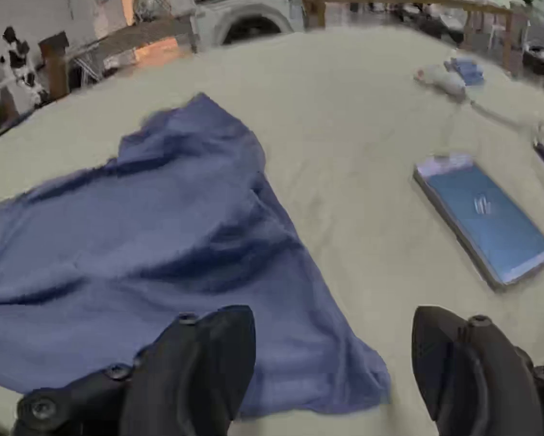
<question>Which is farther from the spot the photo was taken from, the spot at pixel <320, 139> or the spot at pixel <307, 326>?</question>
<answer>Looks like the spot at pixel <320, 139>.</answer>
<question>Let me check the distance from the spot at pixel <307, 326> to the spot at pixel <398, 316>.</question>
<answer>About 2.5 inches.</answer>
<question>Camera-to-spot at pixel <324, 293> range?</question>
<answer>Maybe 7.3 inches.</answer>
<question>What distance separates the spot at pixel <537, 323> from the spot at pixel <442, 120>?</question>
<answer>11.5 inches</answer>
<question>Depth estimate for the spot at pixel <442, 120>, please.</question>
<answer>The spot at pixel <442, 120> sits about 12.2 inches away.</answer>
